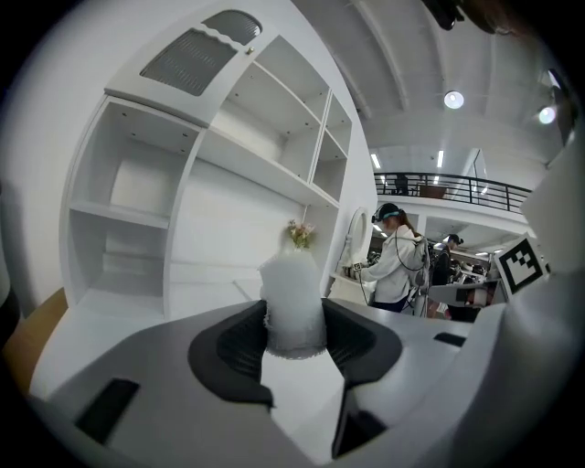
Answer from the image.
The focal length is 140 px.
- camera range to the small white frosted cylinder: 7.9 cm
